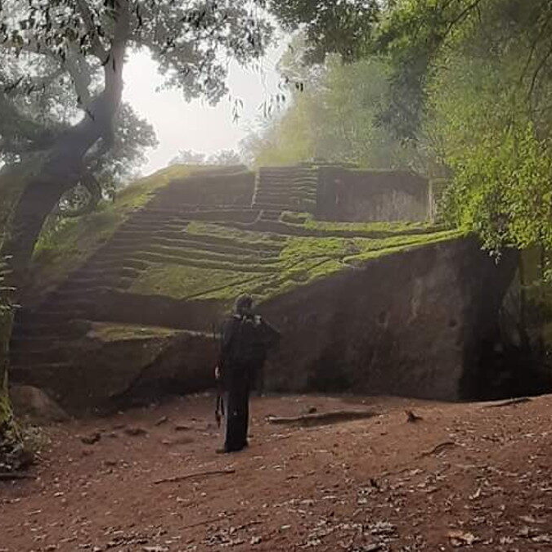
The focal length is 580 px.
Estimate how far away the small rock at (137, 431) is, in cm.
885.2
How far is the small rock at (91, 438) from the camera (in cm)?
836.7
